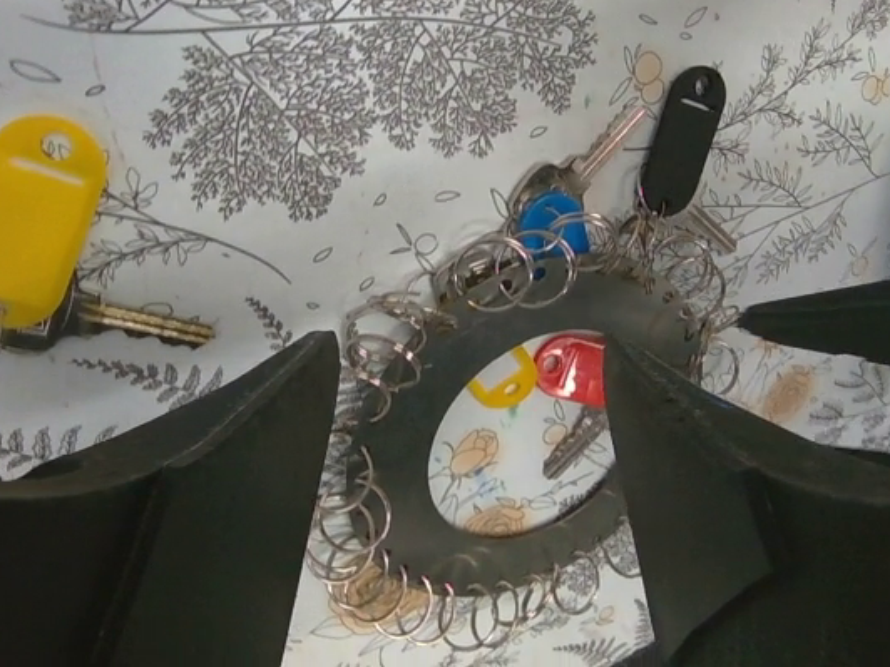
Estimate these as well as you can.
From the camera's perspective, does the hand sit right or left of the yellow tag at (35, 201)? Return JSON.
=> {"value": "right"}
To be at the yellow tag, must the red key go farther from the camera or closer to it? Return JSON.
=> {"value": "closer"}
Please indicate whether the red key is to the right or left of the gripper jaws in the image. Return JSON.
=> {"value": "right"}
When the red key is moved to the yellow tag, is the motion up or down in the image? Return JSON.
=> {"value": "up"}
